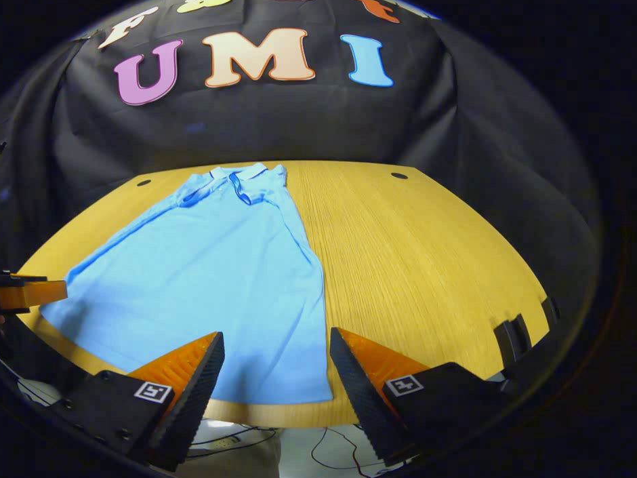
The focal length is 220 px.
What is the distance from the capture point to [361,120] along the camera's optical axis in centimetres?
63.4

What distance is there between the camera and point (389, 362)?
0.319ft

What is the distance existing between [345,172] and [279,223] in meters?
0.345

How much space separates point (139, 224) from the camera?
1.007ft

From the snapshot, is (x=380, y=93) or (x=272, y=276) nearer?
(x=272, y=276)

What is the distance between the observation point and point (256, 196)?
396 mm

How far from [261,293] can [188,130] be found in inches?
26.80

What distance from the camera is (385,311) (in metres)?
0.215

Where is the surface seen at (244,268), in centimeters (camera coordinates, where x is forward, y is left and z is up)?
(25.7, 9.1, -4.2)

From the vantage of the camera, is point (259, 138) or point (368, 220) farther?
point (259, 138)

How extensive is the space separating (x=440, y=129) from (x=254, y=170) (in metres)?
0.762

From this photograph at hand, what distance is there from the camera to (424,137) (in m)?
0.698

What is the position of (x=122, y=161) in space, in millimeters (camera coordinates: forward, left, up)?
(529, 729, 358)

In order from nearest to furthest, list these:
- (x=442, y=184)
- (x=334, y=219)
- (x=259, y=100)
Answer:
(x=334, y=219), (x=259, y=100), (x=442, y=184)

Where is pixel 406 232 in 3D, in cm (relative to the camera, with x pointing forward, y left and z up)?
(34.9, -15.1, 1.3)

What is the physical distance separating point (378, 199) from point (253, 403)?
1.454 ft

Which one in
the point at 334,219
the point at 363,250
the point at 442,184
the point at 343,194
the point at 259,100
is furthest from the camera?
the point at 442,184

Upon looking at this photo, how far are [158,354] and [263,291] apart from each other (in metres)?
0.142

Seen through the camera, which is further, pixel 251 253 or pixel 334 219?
pixel 334 219

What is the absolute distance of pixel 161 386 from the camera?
5.3cm

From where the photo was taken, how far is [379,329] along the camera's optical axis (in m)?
0.196

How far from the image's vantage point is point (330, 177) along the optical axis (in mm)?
542

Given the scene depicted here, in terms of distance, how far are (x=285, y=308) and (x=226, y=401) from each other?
4.84 inches
